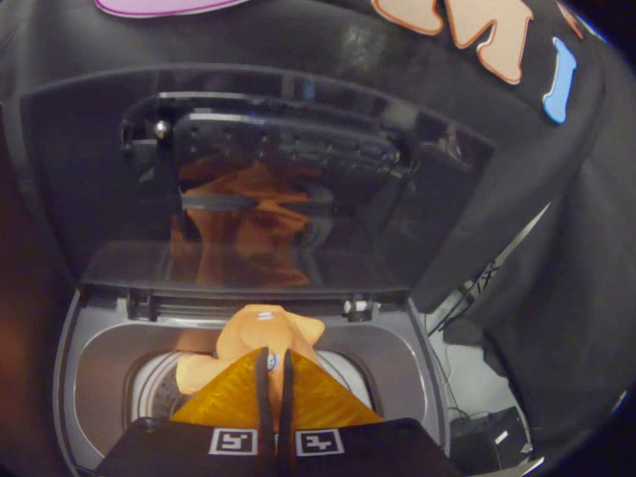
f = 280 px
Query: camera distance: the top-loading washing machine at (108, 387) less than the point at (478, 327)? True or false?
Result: True
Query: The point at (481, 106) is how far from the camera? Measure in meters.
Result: About 0.353 meters
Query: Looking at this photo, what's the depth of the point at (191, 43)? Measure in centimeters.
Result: About 22.6 centimeters
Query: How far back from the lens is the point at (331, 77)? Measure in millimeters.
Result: About 299 millimeters
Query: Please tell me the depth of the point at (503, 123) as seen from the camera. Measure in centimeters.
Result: About 38.5 centimeters
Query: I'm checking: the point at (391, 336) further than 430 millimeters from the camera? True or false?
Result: False
